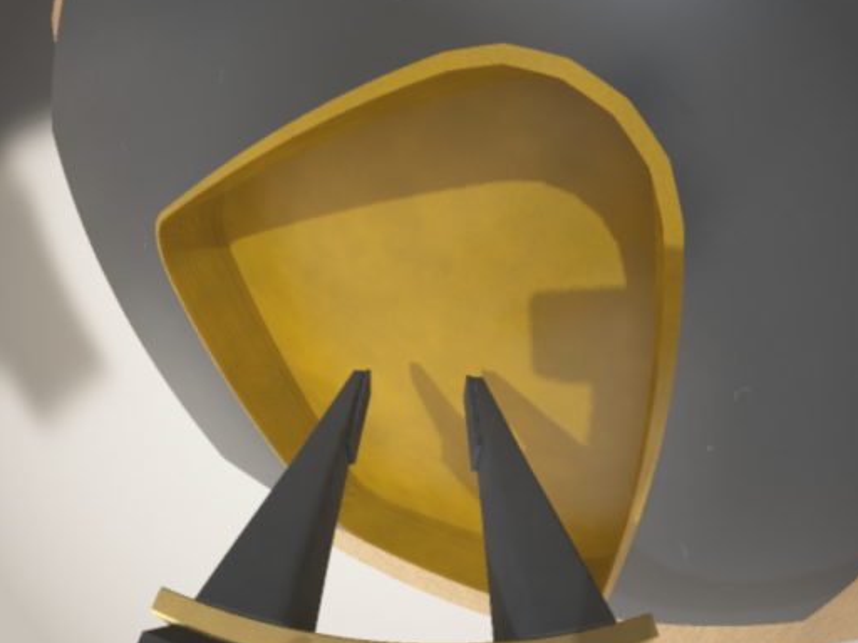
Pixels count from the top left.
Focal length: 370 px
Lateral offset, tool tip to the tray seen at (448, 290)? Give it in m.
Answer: right by 0.010
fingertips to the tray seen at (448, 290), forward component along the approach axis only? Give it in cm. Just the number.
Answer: 2.1
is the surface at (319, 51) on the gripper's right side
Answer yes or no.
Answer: No
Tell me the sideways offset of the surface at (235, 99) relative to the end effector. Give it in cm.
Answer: left by 8.8
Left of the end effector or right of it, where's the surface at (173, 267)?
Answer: left
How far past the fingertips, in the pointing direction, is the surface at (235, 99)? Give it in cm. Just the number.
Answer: 6.2
